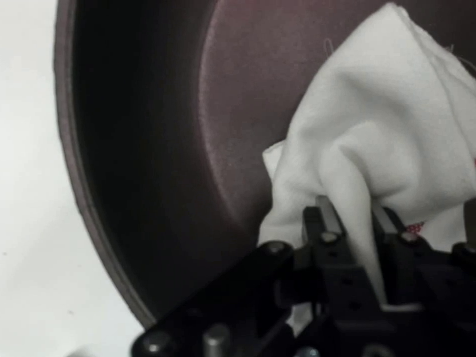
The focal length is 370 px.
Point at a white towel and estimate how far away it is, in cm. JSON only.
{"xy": [391, 130], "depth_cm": 15.3}
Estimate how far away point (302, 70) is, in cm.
18.1
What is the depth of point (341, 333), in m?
0.080
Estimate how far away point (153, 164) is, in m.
0.169
